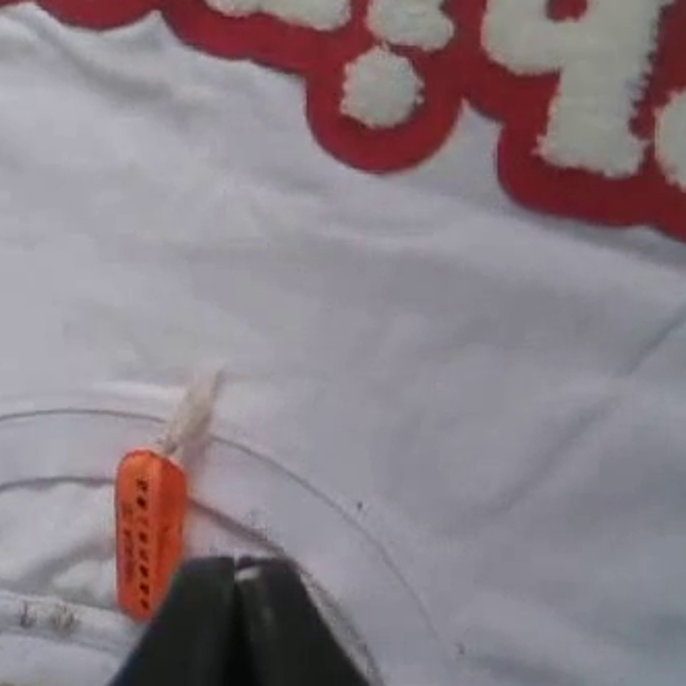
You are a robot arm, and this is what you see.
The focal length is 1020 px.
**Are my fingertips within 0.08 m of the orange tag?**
No

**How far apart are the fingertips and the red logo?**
0.185 m

